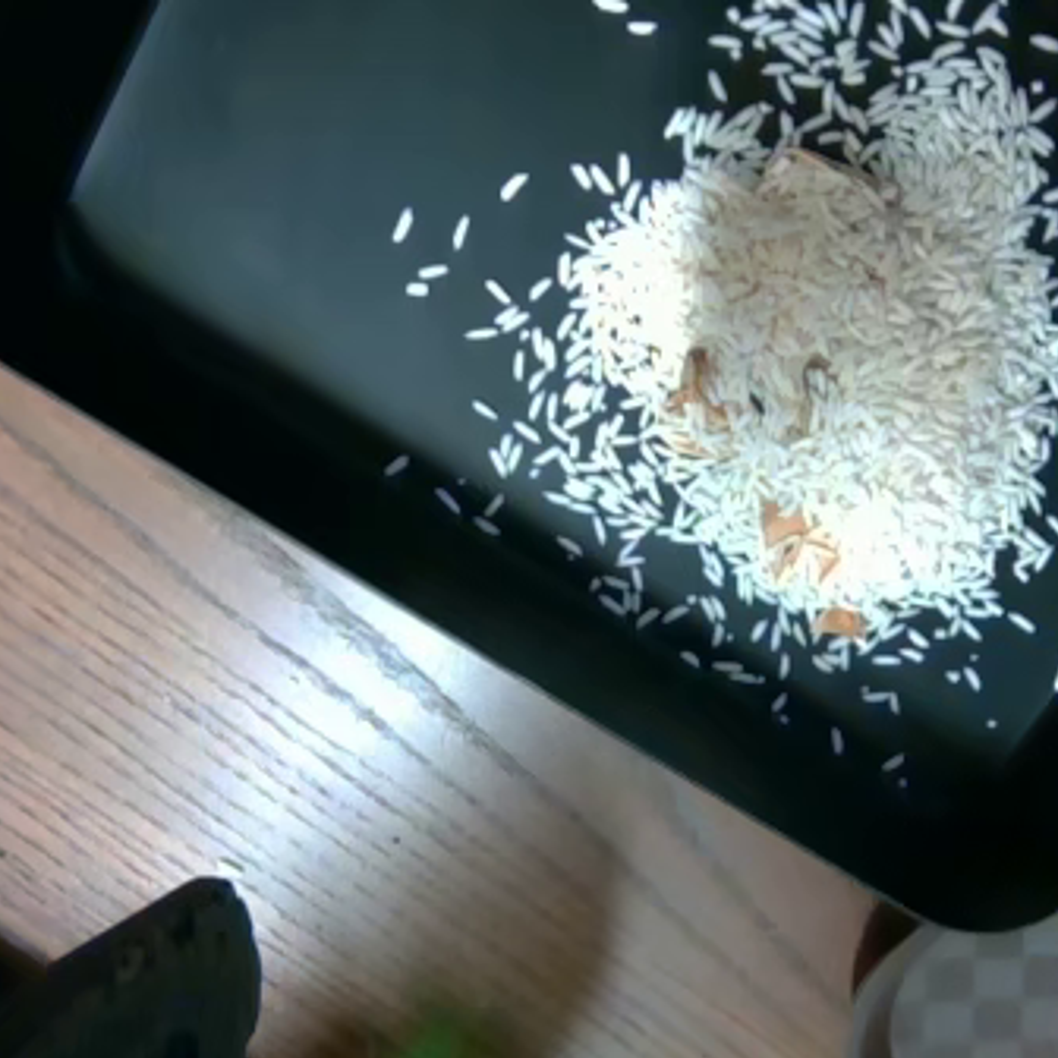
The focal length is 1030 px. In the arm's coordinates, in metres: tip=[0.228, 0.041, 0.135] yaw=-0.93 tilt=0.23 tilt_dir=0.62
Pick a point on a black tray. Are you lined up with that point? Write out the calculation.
Black tray: pixel (165, 266)
Where the gripper would land: (653, 576)
Offset right in the picture ≈ -0.107 m
Offset up in the picture ≈ 0.067 m
Picture right, in the arm's axes = (cos(yaw), sin(yaw)) = (cos(-0.93), sin(-0.93)) = (0.598, -0.802)
Picture up, in the arm's axes = (-sin(yaw), cos(yaw)) = (0.802, 0.598)
Move = offset right × picture right + offset up × picture up = -0.107 × (0.598, -0.802) + 0.067 × (0.802, 0.598) = (-0.010, 0.126) m
Target = tip + move = (0.228, 0.041) + (-0.010, 0.126) = (0.218, 0.167) m
Distance to move = √((-0.010)² + 0.126²) = 0.126 m
Lined up (within 0.02 m)? 0.126 ≥ 0.02, so no
